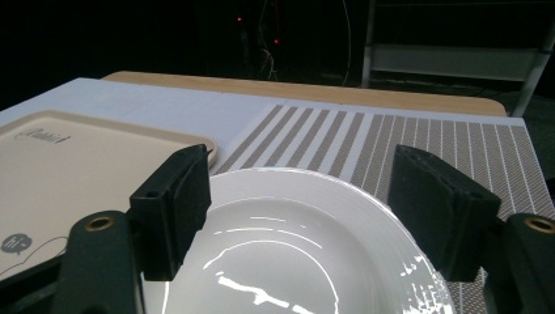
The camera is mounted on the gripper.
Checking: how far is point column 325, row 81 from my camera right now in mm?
About 1783 millimeters.
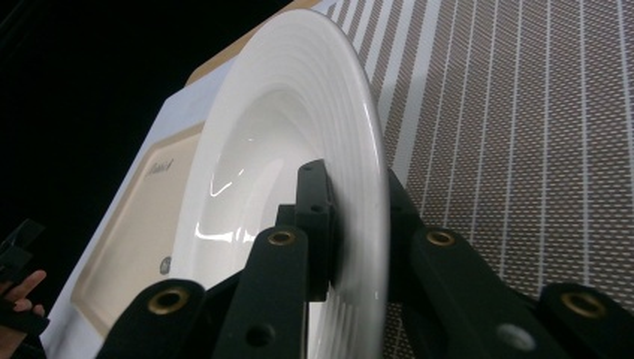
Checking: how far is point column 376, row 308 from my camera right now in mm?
About 64 millimeters.
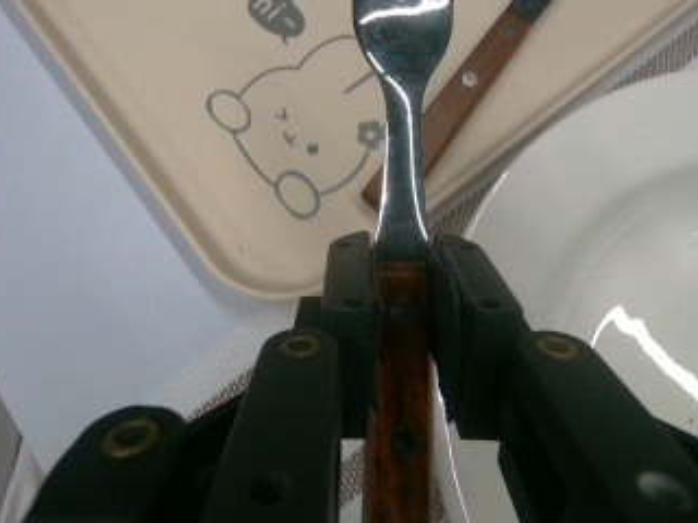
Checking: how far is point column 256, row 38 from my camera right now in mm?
About 202 millimeters.
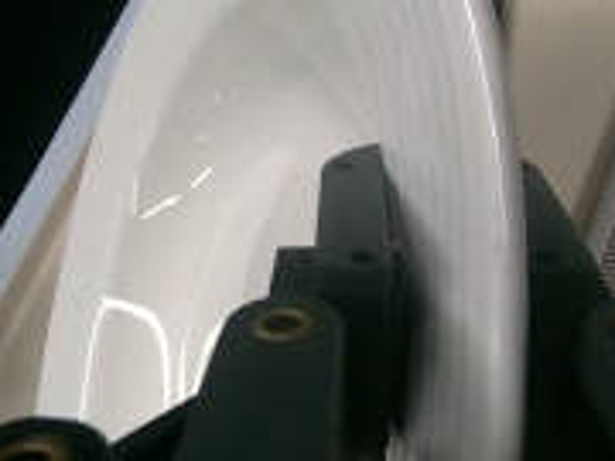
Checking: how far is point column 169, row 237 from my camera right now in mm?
About 216 millimeters.
